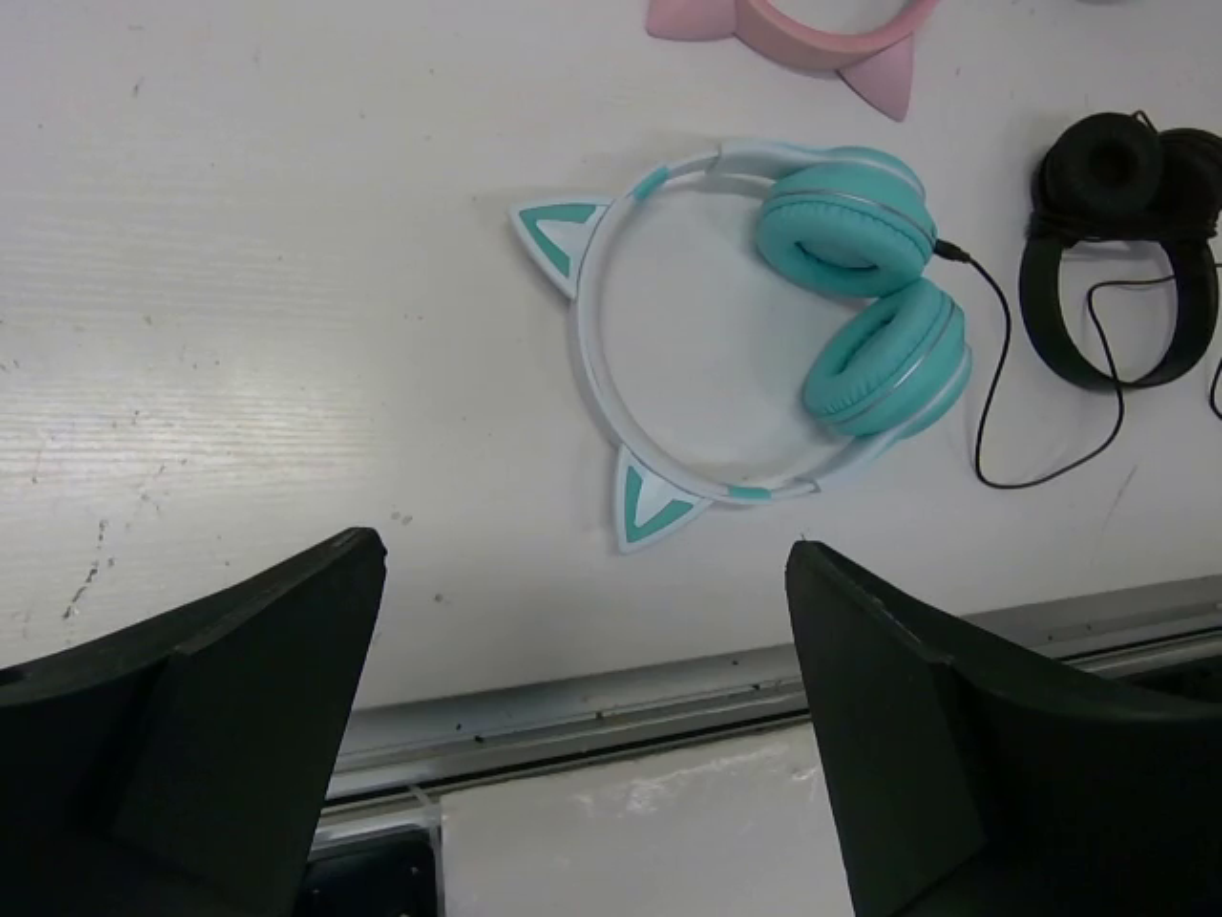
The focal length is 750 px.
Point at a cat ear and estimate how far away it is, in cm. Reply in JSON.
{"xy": [554, 230], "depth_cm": 34.9}
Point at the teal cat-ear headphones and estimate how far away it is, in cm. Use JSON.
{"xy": [846, 224], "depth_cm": 35.4}
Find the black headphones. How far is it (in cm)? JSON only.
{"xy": [1117, 180], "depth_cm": 45.7}
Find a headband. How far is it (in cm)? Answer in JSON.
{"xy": [871, 62], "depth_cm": 42.5}
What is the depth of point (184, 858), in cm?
8.4
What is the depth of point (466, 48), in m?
0.361
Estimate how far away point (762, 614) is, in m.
0.405
